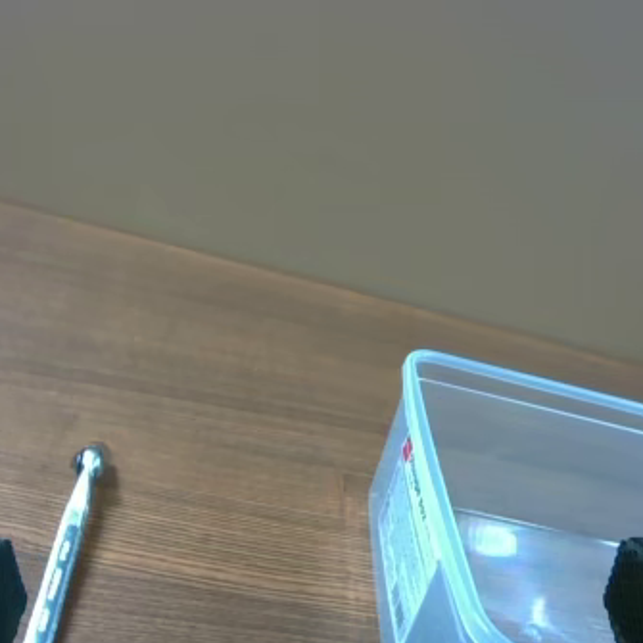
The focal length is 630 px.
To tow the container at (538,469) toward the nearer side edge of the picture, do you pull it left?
No.
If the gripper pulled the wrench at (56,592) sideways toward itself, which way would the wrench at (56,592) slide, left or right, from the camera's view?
Right.
